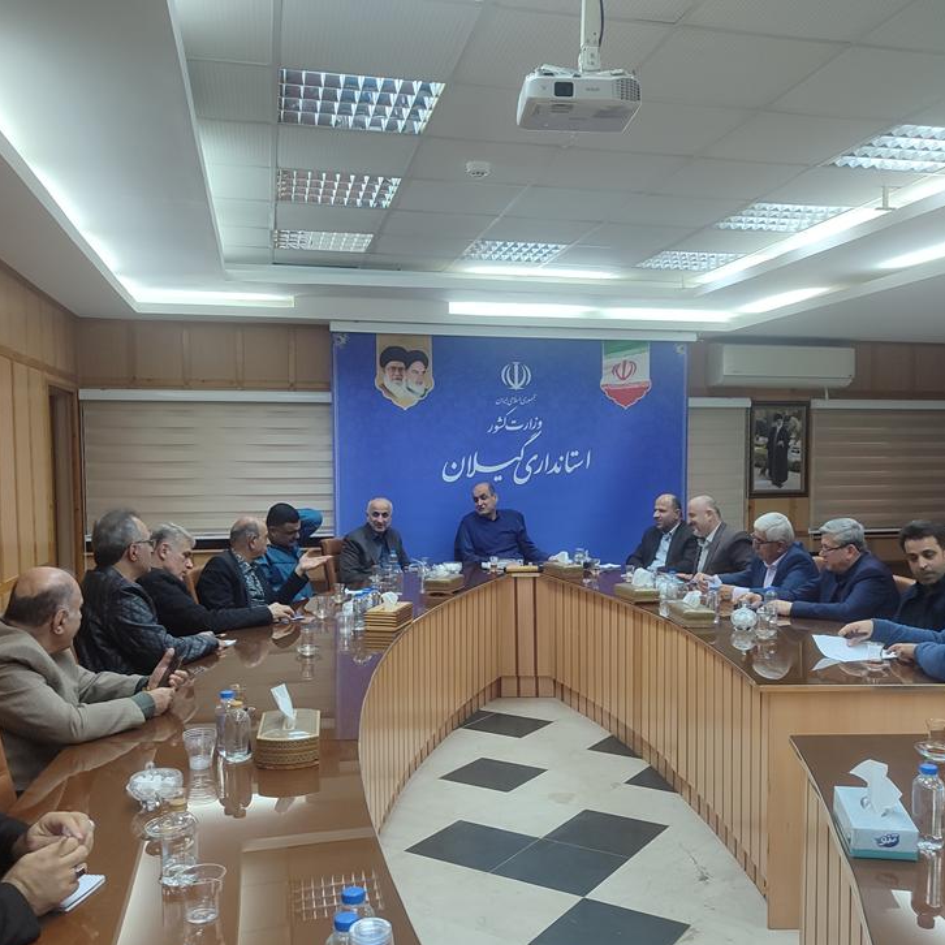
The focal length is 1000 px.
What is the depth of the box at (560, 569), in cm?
664.9
